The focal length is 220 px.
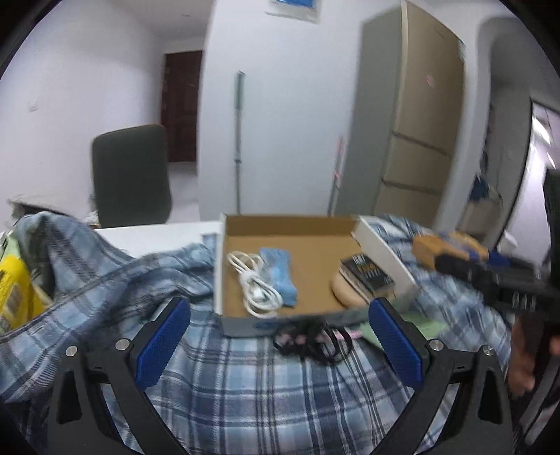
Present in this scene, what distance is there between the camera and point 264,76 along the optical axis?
99.6 cm

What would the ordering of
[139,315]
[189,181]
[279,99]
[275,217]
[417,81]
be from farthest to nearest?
[189,181]
[279,99]
[417,81]
[275,217]
[139,315]

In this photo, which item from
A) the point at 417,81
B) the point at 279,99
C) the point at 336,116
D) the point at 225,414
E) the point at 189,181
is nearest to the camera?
the point at 225,414

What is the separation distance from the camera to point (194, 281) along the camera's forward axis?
9.13 inches

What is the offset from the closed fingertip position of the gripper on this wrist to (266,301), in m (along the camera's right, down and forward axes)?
(-0.012, 0.028, 0.068)

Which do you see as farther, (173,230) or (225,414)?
(173,230)

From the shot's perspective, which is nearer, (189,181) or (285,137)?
(285,137)

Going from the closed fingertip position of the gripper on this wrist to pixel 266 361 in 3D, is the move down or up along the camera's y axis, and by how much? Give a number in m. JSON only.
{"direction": "down", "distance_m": 0.084}

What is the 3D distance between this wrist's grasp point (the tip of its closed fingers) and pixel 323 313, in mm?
82

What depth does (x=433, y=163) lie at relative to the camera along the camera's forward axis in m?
0.913

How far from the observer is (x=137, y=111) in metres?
2.153

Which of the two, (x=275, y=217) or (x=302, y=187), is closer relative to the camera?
(x=275, y=217)

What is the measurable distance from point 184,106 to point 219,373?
3999 millimetres

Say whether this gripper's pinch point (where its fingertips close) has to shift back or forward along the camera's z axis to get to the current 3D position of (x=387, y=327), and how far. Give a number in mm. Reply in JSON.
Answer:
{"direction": "back", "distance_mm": 47}

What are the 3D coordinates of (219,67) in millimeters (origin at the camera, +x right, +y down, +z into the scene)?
(-347, -972, 915)

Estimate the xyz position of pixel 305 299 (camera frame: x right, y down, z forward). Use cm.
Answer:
(3.0, 7.6, 25.1)

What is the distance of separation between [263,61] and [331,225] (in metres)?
1.165

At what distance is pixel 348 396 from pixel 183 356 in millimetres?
151

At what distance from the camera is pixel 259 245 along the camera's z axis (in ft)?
1.082

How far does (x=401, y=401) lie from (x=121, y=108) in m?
3.086

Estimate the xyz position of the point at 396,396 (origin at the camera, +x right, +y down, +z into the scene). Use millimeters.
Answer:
(114, 156, 142)

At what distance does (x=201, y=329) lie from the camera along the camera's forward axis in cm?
19.9

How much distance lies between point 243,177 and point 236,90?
555 millimetres

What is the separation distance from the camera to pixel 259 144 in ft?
4.003

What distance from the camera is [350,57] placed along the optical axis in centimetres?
96.6

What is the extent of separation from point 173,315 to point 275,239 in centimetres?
26.8

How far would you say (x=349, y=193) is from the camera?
132.3 centimetres
